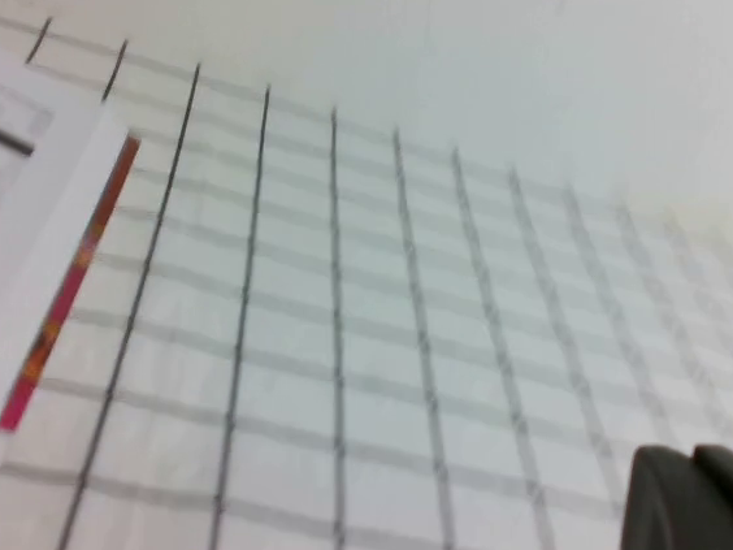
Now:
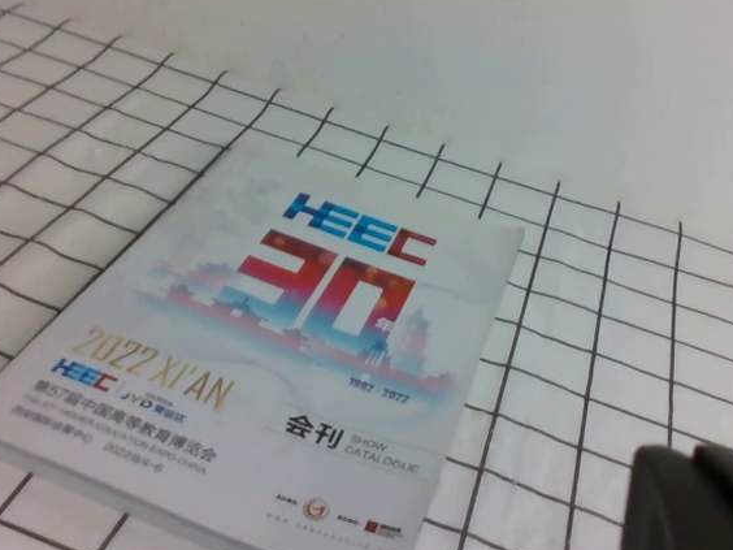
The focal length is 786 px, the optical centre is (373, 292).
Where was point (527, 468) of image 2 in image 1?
[171, 385]
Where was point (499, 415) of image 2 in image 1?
[136, 322]
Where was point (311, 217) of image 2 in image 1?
out of view
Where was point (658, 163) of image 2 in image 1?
[308, 39]
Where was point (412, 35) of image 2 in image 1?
out of view
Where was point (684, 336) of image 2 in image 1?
[350, 223]
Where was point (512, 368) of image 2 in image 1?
[149, 268]
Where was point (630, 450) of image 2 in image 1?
[299, 348]
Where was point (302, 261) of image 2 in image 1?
out of view
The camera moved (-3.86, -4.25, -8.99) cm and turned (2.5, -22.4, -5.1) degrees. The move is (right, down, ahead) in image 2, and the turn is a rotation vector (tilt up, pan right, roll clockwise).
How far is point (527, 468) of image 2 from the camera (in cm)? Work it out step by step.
Same point in image 1: (171, 385)
Lens distortion: small
Corrected for the turn = (171, 385) rotated by (-2.5, 22.4, 5.1) degrees = (474, 413)
Disparity in y = 413 - 468 = -55 px
Pixels from centre = 413 - 292 = 121 px
Depth = (focal length × move down - pixels from centre × move ahead) / disparity = (786 × (-4.25) - 121 × (-8.99)) / (-55) = (-3340.5 - (-1087.79)) / (-55) = -2252.71 / (-55) = 41.0 cm
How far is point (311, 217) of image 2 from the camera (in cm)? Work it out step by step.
Same point in image 1: out of view, so can't triangulate
Depth ≈ 52.1 cm
